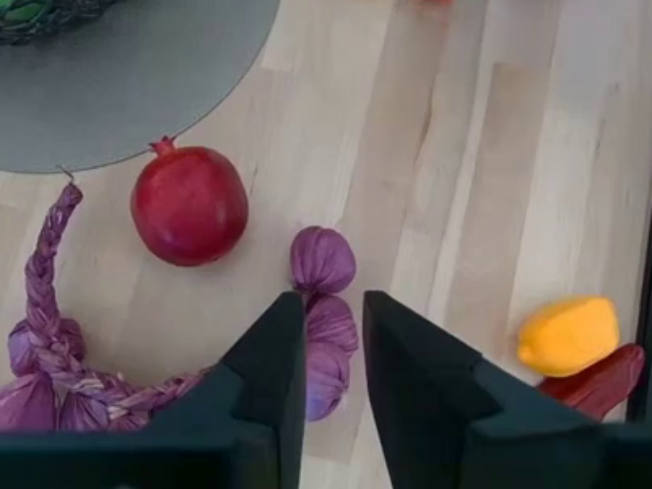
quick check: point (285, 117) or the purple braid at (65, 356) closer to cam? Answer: The purple braid at (65, 356)
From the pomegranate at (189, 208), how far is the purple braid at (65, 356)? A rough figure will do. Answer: Around 5 inches
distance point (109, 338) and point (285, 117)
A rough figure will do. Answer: Around 9 inches
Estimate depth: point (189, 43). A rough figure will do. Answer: Around 17 inches
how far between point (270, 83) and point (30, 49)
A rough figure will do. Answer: Around 8 inches
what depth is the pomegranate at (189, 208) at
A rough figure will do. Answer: Around 13 inches
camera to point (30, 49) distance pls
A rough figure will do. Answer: Around 16 inches
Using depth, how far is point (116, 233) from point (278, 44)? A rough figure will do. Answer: Around 8 inches
